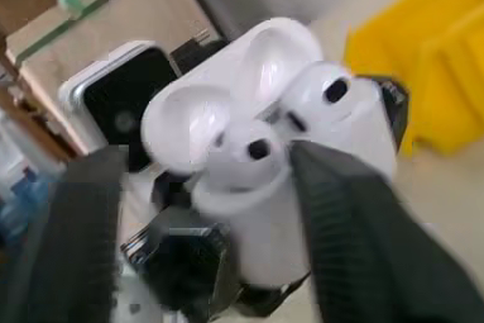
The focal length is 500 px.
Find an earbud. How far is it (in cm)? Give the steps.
Position in the image: (247, 158)
Endpoints: (246, 120), (246, 190)
Size in pixels = 190 - 120 = 70 px
Physical size ~ 1.7 cm
Depth = focal length * physical size / size in pixels = 500 * 1.7 / 70 = 12.1 cm
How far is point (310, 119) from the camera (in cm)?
12.5
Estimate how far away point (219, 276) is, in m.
0.136
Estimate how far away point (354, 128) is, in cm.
12.1
